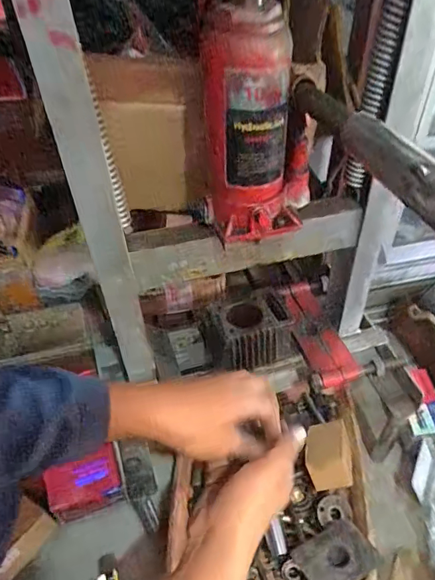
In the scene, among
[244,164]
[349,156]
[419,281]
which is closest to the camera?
[244,164]

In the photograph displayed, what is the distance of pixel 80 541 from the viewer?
64.1cm

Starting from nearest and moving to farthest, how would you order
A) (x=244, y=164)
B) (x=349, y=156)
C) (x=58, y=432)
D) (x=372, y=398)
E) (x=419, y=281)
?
(x=58, y=432)
(x=244, y=164)
(x=349, y=156)
(x=372, y=398)
(x=419, y=281)

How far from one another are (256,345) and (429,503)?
364 millimetres

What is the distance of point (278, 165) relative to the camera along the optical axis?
17.36 inches

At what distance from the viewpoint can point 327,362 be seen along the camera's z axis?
0.626 meters

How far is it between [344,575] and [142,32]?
2.045ft

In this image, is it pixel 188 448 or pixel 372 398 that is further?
pixel 372 398

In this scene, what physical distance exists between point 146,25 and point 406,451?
0.647 meters

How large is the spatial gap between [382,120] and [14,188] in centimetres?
55.9

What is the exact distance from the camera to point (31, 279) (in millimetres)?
769

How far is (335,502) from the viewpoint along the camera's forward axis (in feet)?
2.010

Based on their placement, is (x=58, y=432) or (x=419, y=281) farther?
(x=419, y=281)

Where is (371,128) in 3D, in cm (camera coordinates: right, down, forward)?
(15.5, -15.6, 45.8)

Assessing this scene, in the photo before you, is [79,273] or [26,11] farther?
[79,273]

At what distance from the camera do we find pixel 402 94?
44.1 centimetres

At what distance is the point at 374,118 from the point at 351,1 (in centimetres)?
17.1

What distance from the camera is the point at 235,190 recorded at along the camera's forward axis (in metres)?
0.442

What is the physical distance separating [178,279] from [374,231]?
0.229 meters

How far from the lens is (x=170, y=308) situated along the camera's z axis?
2.655 feet

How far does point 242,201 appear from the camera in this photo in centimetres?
44.5

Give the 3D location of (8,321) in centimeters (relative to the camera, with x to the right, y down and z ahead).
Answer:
(-32.7, 5.7, 74.8)

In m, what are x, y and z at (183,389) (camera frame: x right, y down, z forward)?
(-0.028, 0.086, 0.378)
